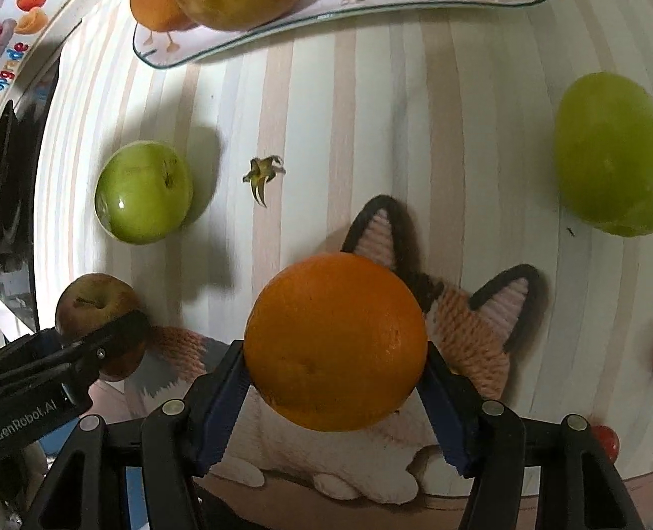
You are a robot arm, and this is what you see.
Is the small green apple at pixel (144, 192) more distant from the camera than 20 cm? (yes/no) no
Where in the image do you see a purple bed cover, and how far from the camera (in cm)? I don't see any purple bed cover in this image.
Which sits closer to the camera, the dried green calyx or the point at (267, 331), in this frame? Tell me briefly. The point at (267, 331), it seems.
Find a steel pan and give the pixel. I can't answer that: there isn't a steel pan in the photo.
